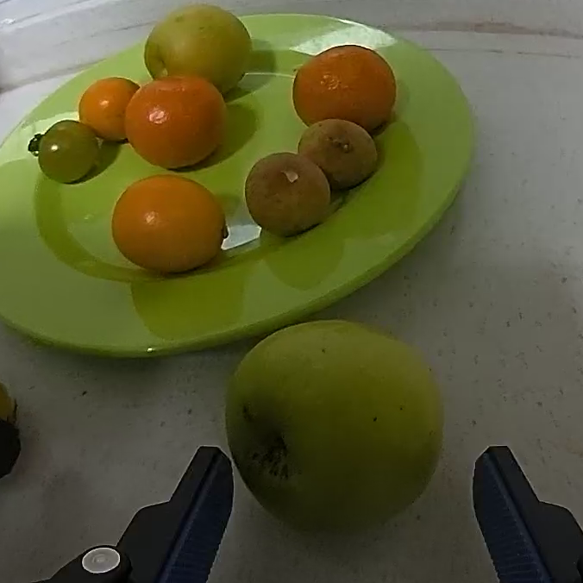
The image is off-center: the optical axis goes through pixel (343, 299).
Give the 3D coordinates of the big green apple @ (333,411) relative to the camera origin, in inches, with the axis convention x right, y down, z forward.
(-0.1, 0.7, 3.9)
